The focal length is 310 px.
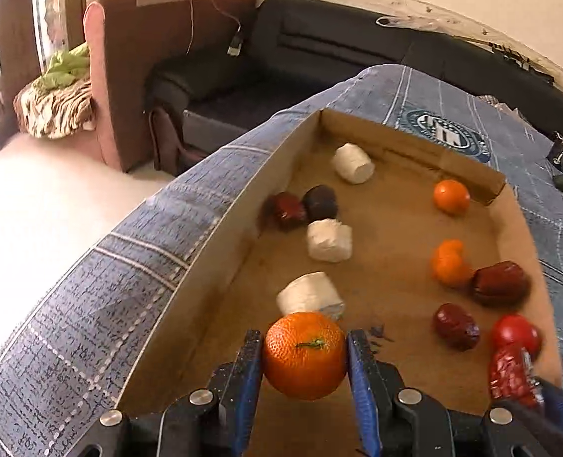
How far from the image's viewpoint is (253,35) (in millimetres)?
1383

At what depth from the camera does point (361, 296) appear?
171 millimetres

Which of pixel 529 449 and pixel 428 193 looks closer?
pixel 529 449

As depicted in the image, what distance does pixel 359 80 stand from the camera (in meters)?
0.466

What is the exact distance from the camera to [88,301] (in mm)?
148

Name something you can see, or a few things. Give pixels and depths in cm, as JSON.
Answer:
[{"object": "shallow cardboard tray", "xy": [218, 243], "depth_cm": 15.5}, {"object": "orange tangerine", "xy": [305, 355], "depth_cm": 10.0}, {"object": "red tomato", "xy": [515, 333], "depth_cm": 13.6}, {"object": "brown armchair", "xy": [148, 49], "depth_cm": 110.7}, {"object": "dark sofa", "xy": [357, 39], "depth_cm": 118.6}]

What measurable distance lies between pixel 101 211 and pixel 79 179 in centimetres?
36.3

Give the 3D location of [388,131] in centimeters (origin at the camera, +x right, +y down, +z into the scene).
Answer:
(9.9, -9.4, 26.8)

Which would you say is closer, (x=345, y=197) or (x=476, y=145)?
(x=345, y=197)

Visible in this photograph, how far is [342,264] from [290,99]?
123.2 cm

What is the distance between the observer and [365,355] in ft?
0.304

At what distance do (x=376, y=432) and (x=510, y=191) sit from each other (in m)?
0.273

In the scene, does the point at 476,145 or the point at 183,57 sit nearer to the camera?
the point at 476,145

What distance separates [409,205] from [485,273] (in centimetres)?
9.0

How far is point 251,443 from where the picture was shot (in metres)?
0.111

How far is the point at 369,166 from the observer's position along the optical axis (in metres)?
0.239

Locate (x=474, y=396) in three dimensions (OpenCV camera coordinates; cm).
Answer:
(10.8, 9.2, 12.8)

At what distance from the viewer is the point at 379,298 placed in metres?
0.172
